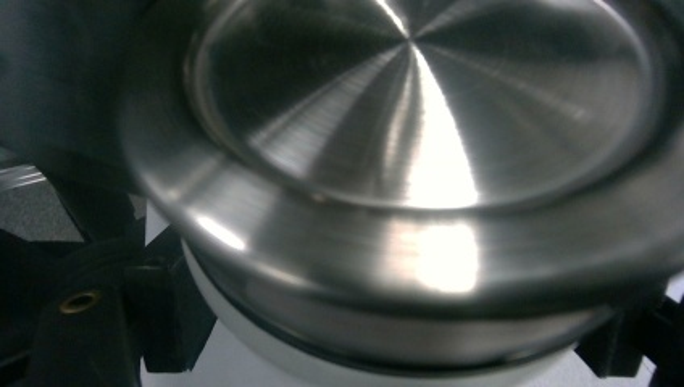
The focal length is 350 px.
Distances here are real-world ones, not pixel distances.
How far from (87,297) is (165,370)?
2.1 centimetres

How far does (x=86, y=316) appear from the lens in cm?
6.0

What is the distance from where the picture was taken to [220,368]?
152 mm

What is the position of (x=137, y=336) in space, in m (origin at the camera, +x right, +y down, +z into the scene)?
(-0.041, 0.028, 0.070)

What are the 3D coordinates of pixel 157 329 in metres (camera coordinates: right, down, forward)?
(-0.037, 0.027, 0.070)

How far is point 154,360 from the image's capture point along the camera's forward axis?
7.1 cm

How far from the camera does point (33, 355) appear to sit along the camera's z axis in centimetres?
5.2

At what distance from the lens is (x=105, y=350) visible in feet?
0.176

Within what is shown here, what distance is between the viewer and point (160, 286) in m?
0.068

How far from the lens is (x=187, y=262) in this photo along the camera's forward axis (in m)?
0.073

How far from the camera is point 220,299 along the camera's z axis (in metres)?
0.074

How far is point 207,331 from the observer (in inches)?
3.13

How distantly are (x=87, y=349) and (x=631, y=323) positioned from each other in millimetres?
98

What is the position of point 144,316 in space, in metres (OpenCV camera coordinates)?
(-0.039, 0.024, 0.069)

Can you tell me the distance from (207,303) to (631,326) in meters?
0.089
